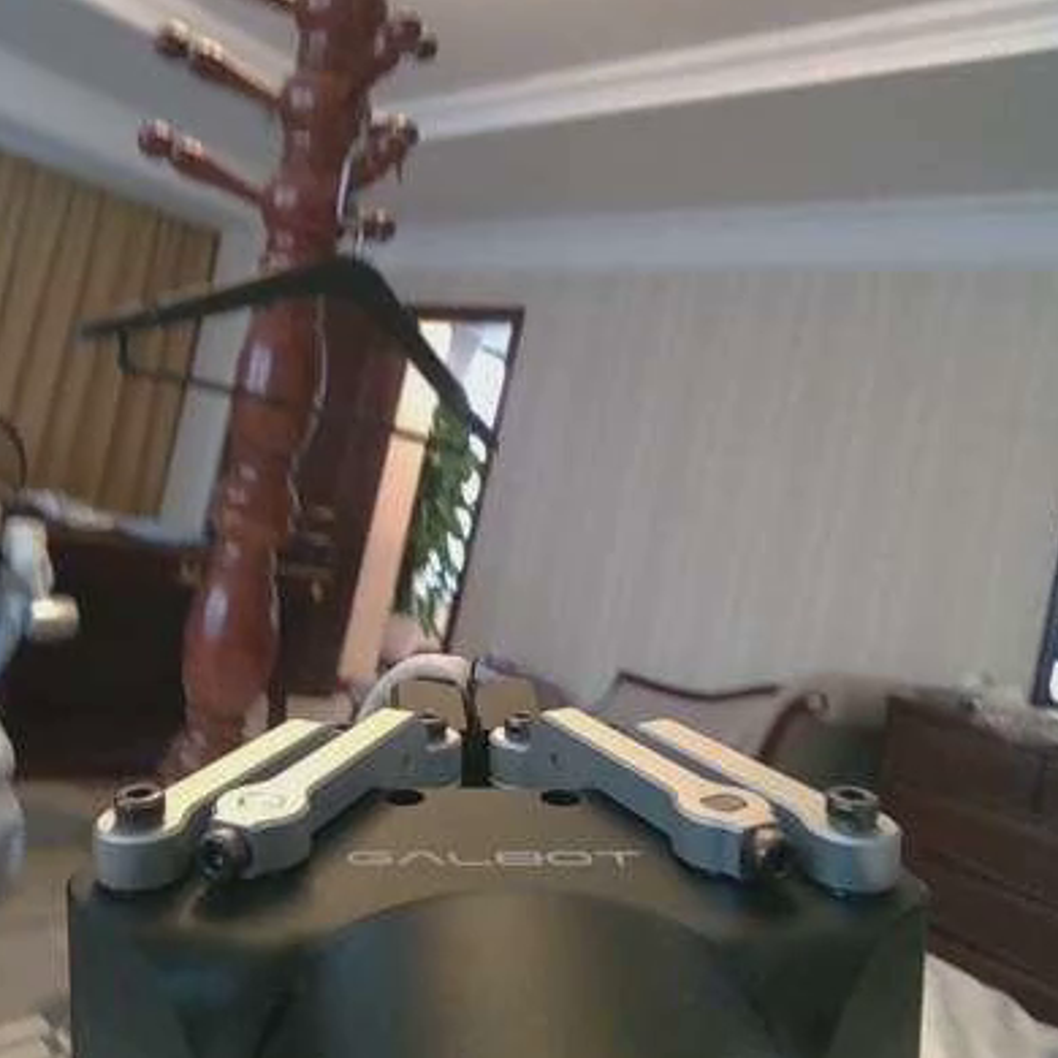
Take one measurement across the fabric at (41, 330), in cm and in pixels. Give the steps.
Physical size ≈ 114.5 cm
Opposite edges: (12, 419), (89, 187)
Size in pixels = sqrt((89 - 12)^2 + (419 - 187)^2) = 244 px
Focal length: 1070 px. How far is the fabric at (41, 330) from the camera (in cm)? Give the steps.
Distance = focal length * physical size / size in pixels = 1070 * 114.5 / 244 = 502.1 cm
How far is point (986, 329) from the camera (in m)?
3.39
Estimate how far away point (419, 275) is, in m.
5.44
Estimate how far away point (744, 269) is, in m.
4.07
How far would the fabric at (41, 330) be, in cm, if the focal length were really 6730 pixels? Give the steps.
Distance = focal length * physical size / size in pixels = 6730 * 114.5 / 244 = 3158.1 cm
